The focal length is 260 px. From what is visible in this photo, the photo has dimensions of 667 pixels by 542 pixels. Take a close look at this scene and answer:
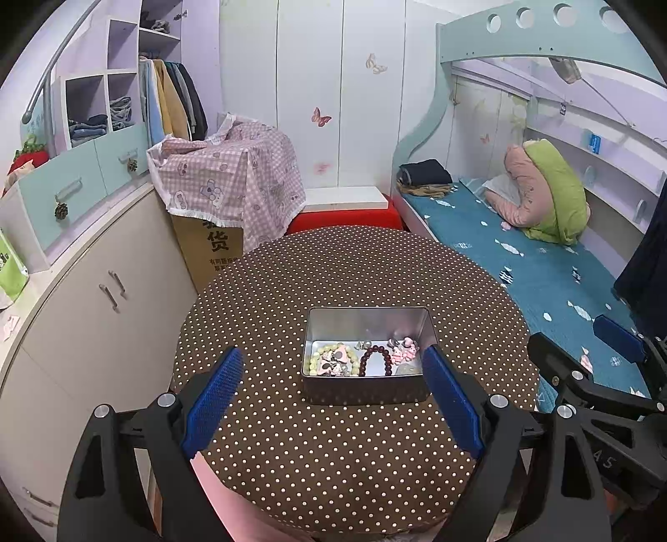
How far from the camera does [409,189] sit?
1.51 m

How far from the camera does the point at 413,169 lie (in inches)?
58.41

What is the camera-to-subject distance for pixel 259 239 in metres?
1.02

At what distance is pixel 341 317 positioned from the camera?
0.31 m

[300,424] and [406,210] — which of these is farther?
[406,210]

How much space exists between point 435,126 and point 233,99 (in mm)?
1339

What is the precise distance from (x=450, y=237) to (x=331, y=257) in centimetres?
84.9

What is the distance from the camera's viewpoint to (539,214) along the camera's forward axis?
1.07 meters

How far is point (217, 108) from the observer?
47.82 inches

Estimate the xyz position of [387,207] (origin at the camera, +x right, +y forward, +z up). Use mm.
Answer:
(318, 1508, 438)

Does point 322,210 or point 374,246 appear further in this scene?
point 322,210

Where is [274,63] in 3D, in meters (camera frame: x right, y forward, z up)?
(-0.369, 1.134, 1.320)

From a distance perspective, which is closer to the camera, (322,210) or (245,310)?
(245,310)

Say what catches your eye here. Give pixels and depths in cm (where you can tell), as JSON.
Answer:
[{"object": "beige cabinet", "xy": [91, 300]}, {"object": "round brown polka-dot table", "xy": [334, 459], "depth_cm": 22.2}, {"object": "dark red bead bracelet", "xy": [377, 357]}, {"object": "teal cover", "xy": [542, 267], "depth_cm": 94.5}, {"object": "pale green bead bracelet", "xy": [313, 360]}, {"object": "silver metal tin", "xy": [367, 389], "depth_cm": 24.4}]

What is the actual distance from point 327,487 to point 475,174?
2116mm

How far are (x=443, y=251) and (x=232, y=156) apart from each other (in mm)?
812

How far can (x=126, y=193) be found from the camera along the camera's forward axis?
0.77 meters

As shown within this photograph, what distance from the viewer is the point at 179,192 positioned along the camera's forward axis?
2.942 feet
